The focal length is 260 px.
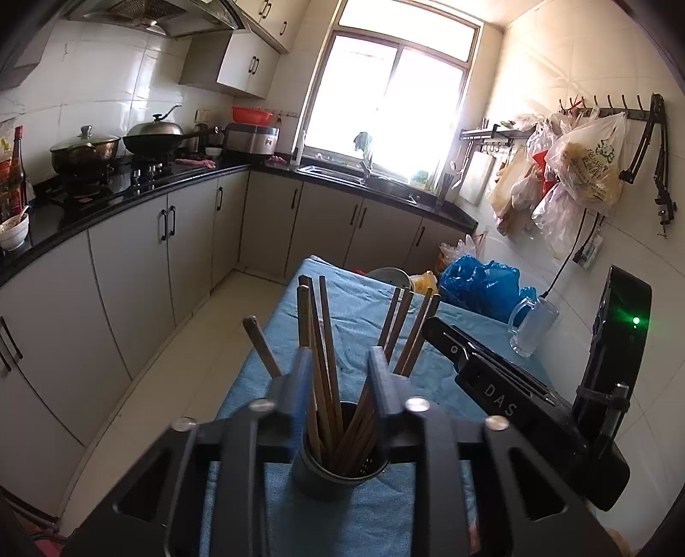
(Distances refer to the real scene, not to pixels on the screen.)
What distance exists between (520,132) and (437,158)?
1017 millimetres

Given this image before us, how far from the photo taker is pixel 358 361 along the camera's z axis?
422mm

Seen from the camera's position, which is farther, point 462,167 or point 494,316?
point 462,167

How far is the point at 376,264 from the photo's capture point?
166.4cm

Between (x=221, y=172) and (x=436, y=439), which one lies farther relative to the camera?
(x=221, y=172)

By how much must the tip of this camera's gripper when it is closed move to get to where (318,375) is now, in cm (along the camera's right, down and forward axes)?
(-1.8, 3.9, 7.8)

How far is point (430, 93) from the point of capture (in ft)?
5.166

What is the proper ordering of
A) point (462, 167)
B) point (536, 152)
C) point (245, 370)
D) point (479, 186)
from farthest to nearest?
point (462, 167) > point (479, 186) > point (536, 152) > point (245, 370)

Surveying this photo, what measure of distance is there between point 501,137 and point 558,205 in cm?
84.1

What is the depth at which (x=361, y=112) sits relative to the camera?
175.5 centimetres

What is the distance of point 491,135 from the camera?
1122 mm

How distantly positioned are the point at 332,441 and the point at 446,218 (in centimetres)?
150.7

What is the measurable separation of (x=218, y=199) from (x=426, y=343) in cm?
120.3

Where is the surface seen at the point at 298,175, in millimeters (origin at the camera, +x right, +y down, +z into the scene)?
(-247, -652, 1447)

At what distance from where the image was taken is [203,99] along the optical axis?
1295mm

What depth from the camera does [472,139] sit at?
143.9 centimetres

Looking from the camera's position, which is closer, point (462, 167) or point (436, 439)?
point (436, 439)

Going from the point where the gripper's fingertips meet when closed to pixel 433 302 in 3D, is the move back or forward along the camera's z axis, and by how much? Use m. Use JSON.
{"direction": "forward", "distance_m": 0.077}

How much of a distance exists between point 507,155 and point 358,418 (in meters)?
1.525

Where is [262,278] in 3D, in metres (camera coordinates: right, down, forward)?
(-0.550, -0.057, 1.807)

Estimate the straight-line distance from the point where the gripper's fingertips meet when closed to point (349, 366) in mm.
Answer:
293

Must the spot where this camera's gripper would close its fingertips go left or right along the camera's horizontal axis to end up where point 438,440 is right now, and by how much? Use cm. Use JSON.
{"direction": "right", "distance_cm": 2.7}

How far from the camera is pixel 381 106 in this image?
1691mm

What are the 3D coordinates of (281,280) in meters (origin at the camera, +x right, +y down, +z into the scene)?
(-0.413, -0.038, 1.817)

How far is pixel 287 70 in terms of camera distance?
1.524 metres

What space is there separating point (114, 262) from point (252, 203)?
106.2cm

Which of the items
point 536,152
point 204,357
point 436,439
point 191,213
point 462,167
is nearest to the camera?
point 436,439
